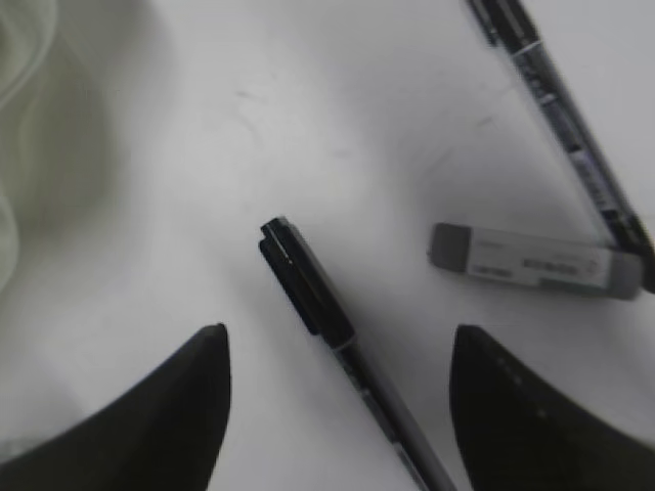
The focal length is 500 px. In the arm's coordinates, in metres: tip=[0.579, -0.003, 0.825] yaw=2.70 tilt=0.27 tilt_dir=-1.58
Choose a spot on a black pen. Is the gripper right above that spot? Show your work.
Black pen: pixel (294, 265)
Going straight down, the gripper lands at: (354, 307)
Gap right in the picture ≈ -0.021 m
Gap up in the picture ≈ 0.016 m
Picture right, in the arm's axes = (cos(yaw), sin(yaw)) = (cos(2.70), sin(2.70)) = (-0.904, 0.427)
Picture up, in the arm's axes = (-sin(yaw), cos(yaw)) = (-0.427, -0.904)
Move = gap right * picture right + gap up * picture up = -0.021 * (-0.904, 0.427) + 0.016 * (-0.427, -0.904) = (0.012, -0.023) m
New position = tip + move = (0.579, -0.003) + (0.012, -0.023) = (0.591, -0.026) m
Length of the move = sqrt(0.012^2 + (-0.023)^2) = 0.026 m
Lined up (within 0.02 m)? 0.026 >= 0.02, so no
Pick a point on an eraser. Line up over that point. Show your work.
Eraser: pixel (478, 253)
Going straight down, the gripper lands at: (354, 307)
Gap right in the picture ≈ 0.040 m
Gap up in the picture ≈ 0.022 m
Picture right, in the arm's axes = (cos(yaw), sin(yaw)) = (cos(2.70), sin(2.70)) = (-0.904, 0.427)
Picture up, in the arm's axes = (-sin(yaw), cos(yaw)) = (-0.427, -0.904)
Move = gap right * picture right + gap up * picture up = 0.040 * (-0.904, 0.427) + 0.022 * (-0.427, -0.904) = (-0.046, -0.003) m
New position = tip + move = (0.579, -0.003) + (-0.046, -0.003) = (0.533, -0.006) m
Length of the move = sqrt((-0.046)^2 + (-0.003)^2) = 0.046 m
Lined up before moving (within 0.02 m)? 0.046 >= 0.02, so no
